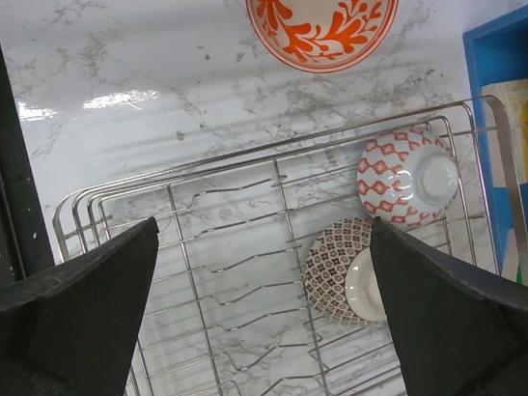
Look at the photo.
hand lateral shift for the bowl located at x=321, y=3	5 cm right
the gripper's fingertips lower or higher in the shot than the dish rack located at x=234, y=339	higher
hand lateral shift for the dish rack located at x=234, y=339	3 cm left
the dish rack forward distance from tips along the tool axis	5 cm
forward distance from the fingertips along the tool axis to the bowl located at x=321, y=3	24 cm
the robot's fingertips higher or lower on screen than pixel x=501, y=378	higher
